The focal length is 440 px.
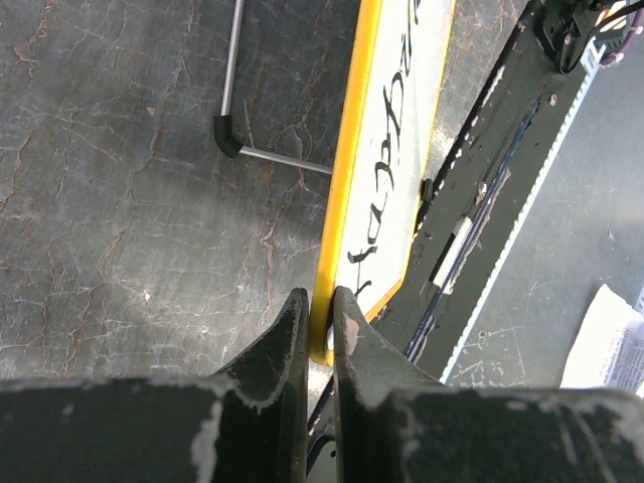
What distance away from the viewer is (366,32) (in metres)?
0.12

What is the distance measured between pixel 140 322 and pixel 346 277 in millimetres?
167

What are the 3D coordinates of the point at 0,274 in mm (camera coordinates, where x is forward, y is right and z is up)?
(217, -160, -16)

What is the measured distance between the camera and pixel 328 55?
0.29m

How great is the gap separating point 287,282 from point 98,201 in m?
0.13

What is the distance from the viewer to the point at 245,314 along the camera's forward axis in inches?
11.56

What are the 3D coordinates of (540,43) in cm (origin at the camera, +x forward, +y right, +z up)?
(41.3, 21.0, 19.0)

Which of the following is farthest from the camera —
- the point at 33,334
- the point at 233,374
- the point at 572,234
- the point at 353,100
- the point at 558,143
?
the point at 572,234

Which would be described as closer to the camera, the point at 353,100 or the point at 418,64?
the point at 353,100

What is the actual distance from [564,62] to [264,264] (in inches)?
14.25

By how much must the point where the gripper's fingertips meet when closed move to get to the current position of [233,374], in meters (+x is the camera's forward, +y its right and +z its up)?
(-0.070, -0.016, -0.005)

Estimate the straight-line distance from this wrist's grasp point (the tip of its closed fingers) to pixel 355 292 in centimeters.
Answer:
1.6

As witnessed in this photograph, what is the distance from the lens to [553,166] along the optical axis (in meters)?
0.46

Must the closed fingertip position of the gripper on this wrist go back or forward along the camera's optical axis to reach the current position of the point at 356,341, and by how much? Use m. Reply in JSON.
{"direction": "back", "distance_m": 0.054}

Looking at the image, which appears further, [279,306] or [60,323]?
[279,306]

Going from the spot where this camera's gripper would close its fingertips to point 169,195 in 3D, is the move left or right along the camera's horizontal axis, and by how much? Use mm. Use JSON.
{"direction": "left", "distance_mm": 88}

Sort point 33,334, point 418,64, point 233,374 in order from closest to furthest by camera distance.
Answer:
point 233,374 → point 418,64 → point 33,334

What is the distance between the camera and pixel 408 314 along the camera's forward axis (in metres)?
0.38

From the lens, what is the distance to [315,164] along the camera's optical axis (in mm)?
302

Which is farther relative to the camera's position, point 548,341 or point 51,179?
point 548,341

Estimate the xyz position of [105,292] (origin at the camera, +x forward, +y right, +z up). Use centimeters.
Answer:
(24.4, -12.2, -2.8)

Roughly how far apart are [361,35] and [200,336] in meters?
0.22

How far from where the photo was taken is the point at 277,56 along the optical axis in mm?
275

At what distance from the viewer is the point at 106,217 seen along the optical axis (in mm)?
238

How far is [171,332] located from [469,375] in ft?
1.01

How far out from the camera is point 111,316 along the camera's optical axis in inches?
9.77

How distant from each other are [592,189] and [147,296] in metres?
0.51
